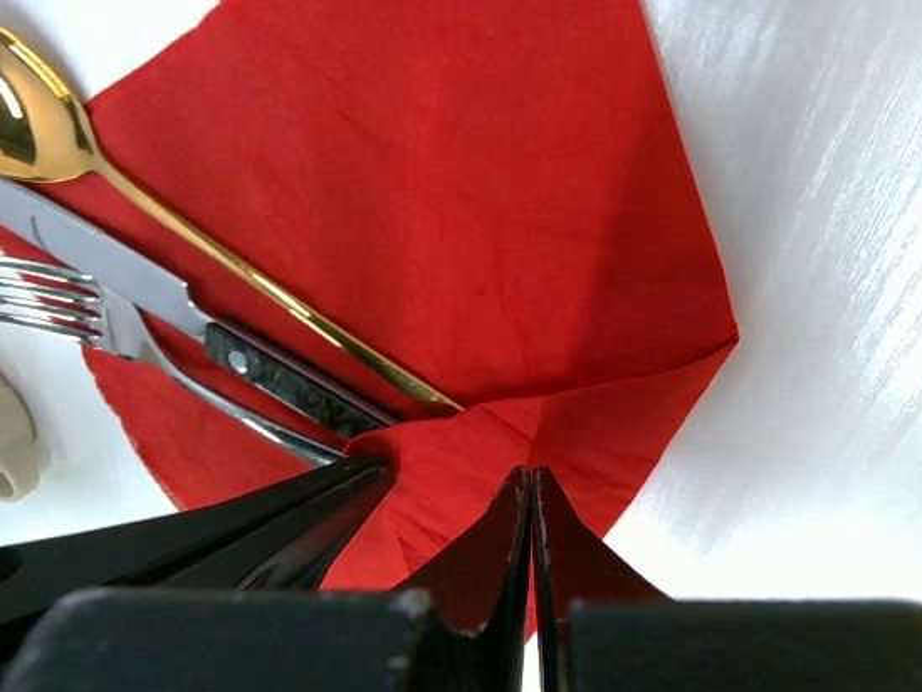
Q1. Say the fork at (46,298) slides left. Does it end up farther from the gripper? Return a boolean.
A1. True

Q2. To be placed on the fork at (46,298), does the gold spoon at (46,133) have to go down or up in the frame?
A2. Down.

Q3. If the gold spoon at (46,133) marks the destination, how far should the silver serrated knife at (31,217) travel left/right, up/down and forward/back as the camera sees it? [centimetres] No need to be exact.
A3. 2 cm to the right / 1 cm up / 2 cm back.

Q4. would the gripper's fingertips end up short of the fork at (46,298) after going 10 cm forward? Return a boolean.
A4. False

